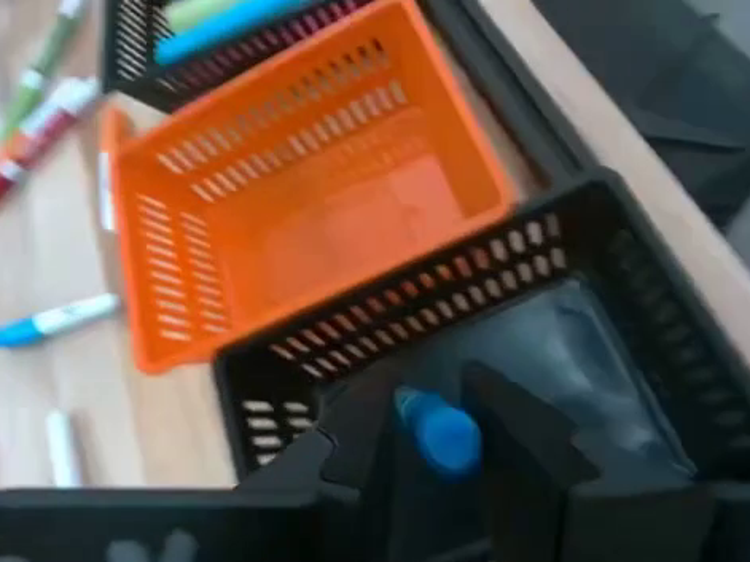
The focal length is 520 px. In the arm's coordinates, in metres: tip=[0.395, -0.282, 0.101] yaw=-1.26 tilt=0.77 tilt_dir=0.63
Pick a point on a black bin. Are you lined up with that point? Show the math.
Black bin: pixel (615, 344)
Spot straight below the gripper: (481, 426)
Offset right in the picture ≈ 0.052 m
Offset up in the picture ≈ 0.029 m
Picture right, in the arm's axes = (cos(yaw), sin(yaw)) = (cos(-1.26), sin(-1.26)) = (0.306, -0.952)
Picture up, in the arm's axes = (-sin(yaw), cos(yaw)) = (0.952, 0.306)
Move = offset right × picture right + offset up × picture up = 0.052 × (0.306, -0.952) + 0.029 × (0.952, 0.306) = (0.044, -0.041) m
Target = tip + move = (0.395, -0.282) + (0.044, -0.041) = (0.439, -0.323) m
Length of the move = √(0.044² + (-0.041)²) = 0.060 m
Lined up (within 0.02 m)? 0.060 ≥ 0.02, so no
